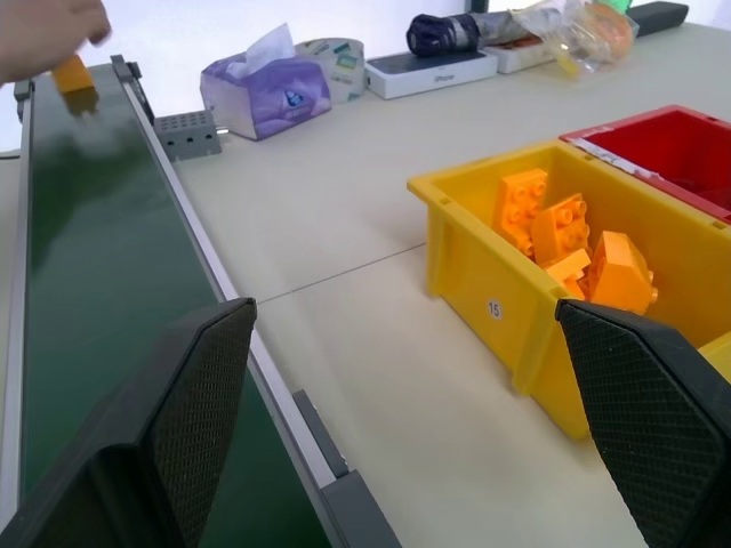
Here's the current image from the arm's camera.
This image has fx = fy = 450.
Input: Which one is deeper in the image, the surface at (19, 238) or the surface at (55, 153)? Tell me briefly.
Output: The surface at (55, 153) sits farther back.
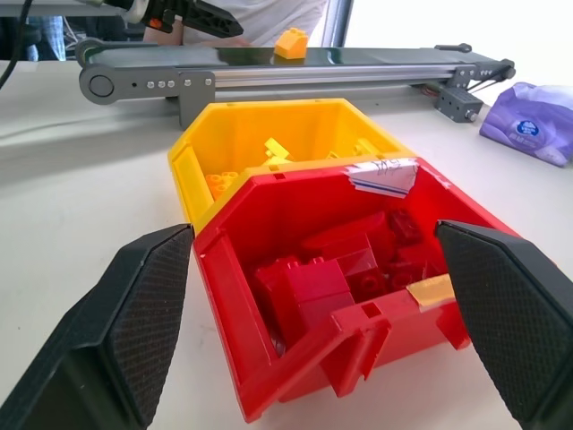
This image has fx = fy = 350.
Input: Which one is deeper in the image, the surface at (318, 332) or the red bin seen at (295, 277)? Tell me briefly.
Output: The red bin seen at (295, 277) sits farther back.
